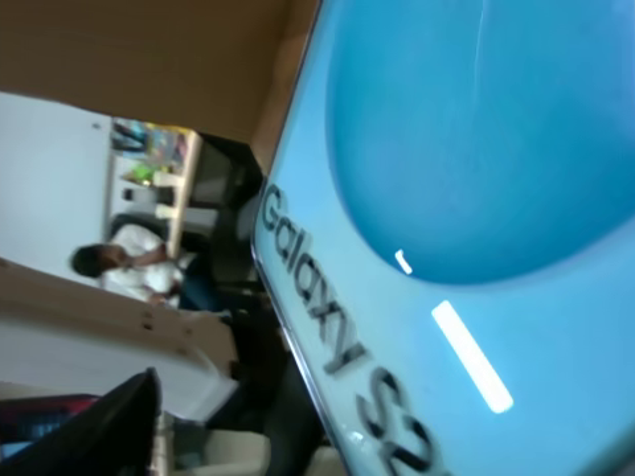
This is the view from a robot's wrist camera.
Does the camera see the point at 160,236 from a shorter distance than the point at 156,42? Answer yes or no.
No.
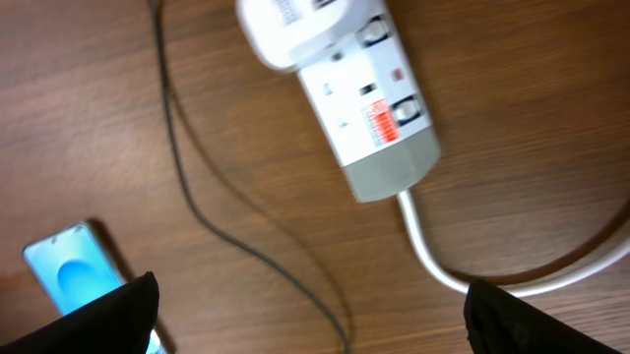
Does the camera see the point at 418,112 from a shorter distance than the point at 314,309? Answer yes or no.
Yes.
